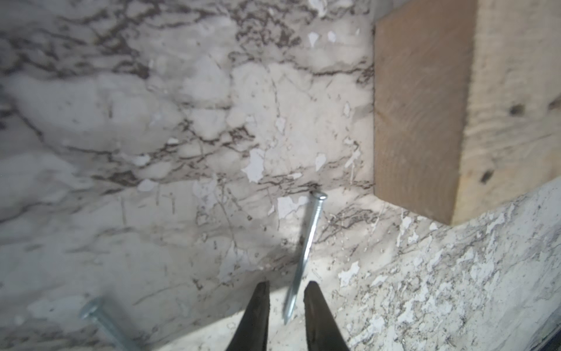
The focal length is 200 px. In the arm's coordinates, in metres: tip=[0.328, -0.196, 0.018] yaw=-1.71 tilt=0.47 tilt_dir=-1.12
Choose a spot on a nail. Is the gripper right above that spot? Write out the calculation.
Nail: at (308, 240)
Spot straight below the gripper: (279, 282)
Offset right in the picture ≈ 0.015 m
Offset up in the picture ≈ 0.020 m
Picture right, in the arm's axes = (cos(yaw), sin(yaw)) = (cos(-1.71), sin(-1.71)) = (-0.139, -0.990)
Picture up, in the arm's axes = (-sin(yaw), cos(yaw)) = (0.990, -0.139)
Move = offset right × picture right + offset up × picture up = 0.015 × (-0.139, -0.990) + 0.020 × (0.990, -0.139) = (0.018, -0.018) m
Target = tip + move = (0.328, -0.196) + (0.018, -0.018) = (0.346, -0.214) m
Distance to move = √(0.018² + (-0.018)²) = 0.025 m
Lined up (within 0.02 m)? 0.025 ≥ 0.02, so no
